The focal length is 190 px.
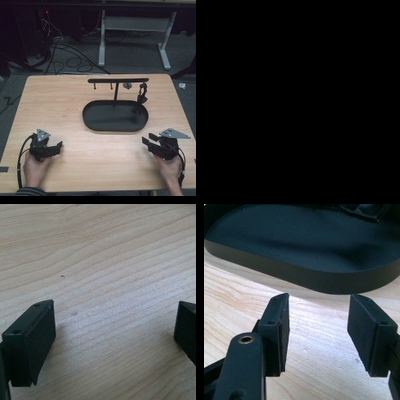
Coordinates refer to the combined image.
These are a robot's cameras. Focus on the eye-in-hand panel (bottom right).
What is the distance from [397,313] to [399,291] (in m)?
0.025

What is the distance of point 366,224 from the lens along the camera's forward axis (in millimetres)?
239

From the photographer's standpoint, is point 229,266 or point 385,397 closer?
point 385,397

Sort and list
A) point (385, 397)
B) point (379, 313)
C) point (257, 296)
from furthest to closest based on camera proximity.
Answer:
1. point (257, 296)
2. point (385, 397)
3. point (379, 313)

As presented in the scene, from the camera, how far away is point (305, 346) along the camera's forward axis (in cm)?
15.6

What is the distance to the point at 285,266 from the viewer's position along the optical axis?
0.182 m

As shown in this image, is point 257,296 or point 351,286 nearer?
point 351,286

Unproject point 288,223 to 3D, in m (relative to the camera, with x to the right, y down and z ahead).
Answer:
(-0.020, -0.113, 0.270)

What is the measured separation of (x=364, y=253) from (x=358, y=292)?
0.055 metres

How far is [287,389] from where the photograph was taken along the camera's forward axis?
0.138 meters

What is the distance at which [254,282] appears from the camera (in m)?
0.211

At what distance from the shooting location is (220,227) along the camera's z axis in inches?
11.64

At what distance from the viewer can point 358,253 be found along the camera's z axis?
8.20 inches

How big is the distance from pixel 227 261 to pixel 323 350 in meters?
0.170

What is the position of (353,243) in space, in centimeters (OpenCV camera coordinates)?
(6.1, -6.9, 22.0)

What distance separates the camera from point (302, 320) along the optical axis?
17.1 cm

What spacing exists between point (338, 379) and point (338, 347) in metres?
0.025

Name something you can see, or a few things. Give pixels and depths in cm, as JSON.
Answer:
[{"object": "black oval tray", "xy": [302, 278], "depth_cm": 18.3}]
